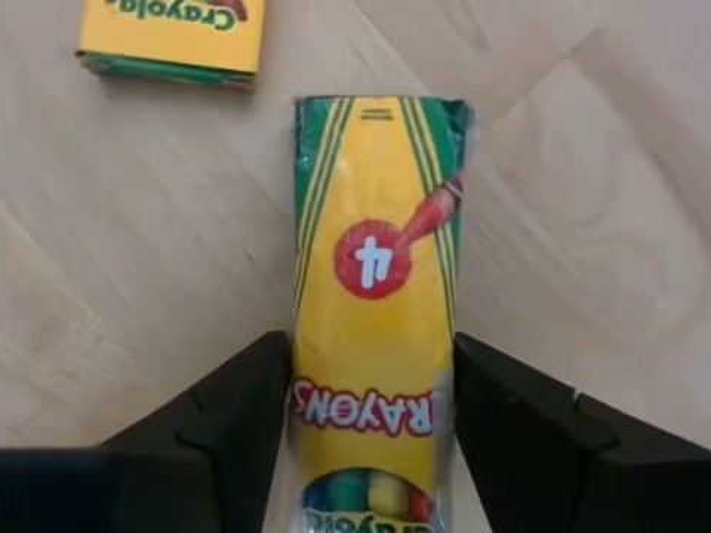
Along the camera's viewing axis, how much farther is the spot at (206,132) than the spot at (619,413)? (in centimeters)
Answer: ~3.3 centimeters
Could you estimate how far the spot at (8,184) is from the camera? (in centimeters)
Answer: ~9.6 centimeters
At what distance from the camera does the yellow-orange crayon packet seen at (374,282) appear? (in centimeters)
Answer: ~8.4 centimeters
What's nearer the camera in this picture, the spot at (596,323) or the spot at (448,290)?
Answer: the spot at (448,290)
